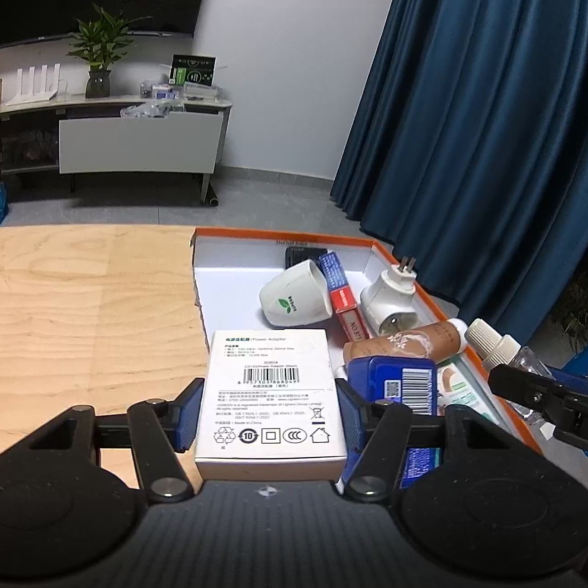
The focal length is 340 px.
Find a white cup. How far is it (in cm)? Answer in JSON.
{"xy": [296, 296], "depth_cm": 29.1}
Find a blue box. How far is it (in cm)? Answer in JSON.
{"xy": [398, 385], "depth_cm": 20.3}
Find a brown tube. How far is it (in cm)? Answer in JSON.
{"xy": [403, 346], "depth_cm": 25.5}
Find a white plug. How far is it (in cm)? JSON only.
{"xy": [391, 294], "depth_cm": 32.2}
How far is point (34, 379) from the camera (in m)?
0.211
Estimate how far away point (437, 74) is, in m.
1.027
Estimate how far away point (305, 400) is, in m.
0.122
